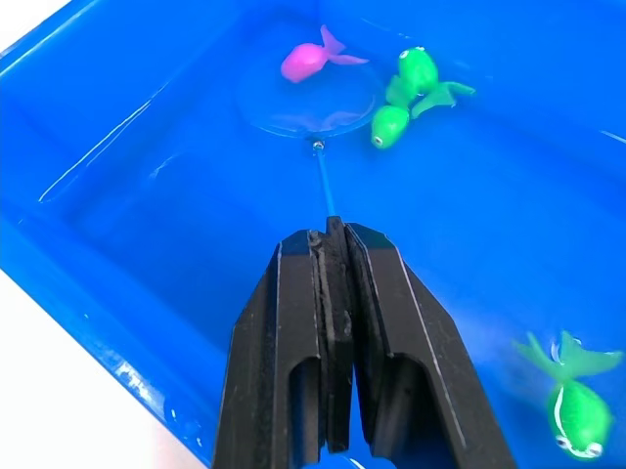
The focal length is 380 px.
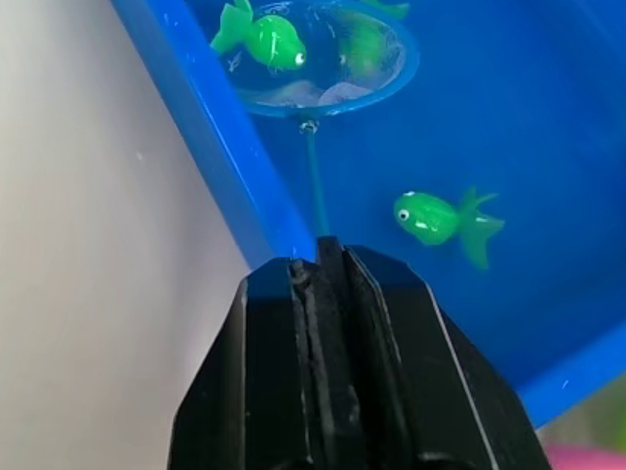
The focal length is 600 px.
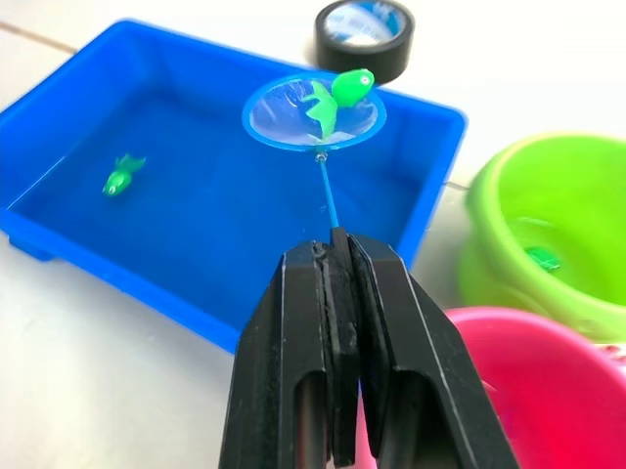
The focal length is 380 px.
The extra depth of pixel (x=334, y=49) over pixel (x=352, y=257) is 25.9 centimeters.
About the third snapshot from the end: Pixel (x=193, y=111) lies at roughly 19.1 centimeters from the camera.
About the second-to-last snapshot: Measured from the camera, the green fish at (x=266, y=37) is 21.0 centimeters away.
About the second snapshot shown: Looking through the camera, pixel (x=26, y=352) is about 19.0 centimeters away.
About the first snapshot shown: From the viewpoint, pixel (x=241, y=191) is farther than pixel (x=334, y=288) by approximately 10.3 centimeters.
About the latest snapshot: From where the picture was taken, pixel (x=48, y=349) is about 23.8 centimeters away.
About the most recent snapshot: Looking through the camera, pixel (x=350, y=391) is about 6.3 centimeters away.
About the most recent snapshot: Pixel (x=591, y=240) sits 24.0 centimeters from the camera.
